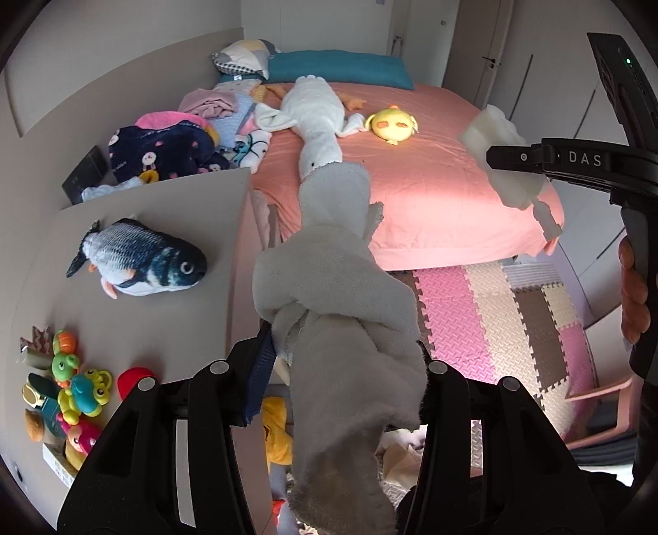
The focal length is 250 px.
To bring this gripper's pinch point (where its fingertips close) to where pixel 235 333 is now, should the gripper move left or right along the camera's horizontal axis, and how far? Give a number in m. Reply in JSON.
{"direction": "left", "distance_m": 0.095}

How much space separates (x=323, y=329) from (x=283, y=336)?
21 mm

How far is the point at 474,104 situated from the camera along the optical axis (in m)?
2.01

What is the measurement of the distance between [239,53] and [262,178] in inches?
49.44

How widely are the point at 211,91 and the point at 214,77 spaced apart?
2.709 ft

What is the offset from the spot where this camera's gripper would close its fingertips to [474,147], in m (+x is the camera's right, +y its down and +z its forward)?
(0.112, -0.124, 0.029)

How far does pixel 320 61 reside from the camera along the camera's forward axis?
1376mm

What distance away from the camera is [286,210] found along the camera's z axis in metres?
0.78

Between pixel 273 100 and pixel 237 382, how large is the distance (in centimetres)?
150.7

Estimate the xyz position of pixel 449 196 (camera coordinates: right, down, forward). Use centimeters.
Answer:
(43.6, -23.8, 83.3)

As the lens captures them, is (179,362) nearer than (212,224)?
Yes

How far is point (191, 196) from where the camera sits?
1.036 feet

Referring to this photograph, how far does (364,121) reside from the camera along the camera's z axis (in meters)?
1.02

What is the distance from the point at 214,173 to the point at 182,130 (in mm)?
277

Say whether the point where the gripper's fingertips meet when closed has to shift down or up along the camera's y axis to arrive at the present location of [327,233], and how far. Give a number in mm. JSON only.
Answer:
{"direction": "up", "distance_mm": 47}

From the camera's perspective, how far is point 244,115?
81.3 centimetres

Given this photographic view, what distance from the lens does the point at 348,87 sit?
1390 mm

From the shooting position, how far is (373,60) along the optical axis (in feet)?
4.71

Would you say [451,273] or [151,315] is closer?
[151,315]

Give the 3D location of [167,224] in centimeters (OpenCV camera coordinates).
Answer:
(-21.6, -5.1, 28.5)

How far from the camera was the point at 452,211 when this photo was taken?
0.85 metres

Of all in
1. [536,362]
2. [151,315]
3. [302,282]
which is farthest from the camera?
[536,362]

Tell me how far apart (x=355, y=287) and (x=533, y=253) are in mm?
1599

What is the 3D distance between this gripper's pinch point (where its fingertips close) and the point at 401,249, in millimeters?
908

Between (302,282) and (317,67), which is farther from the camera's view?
(317,67)

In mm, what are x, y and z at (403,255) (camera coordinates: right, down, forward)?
(302, -28, 1023)

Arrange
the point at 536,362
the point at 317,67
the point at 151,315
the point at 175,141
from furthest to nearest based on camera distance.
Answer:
the point at 317,67 > the point at 536,362 > the point at 175,141 > the point at 151,315
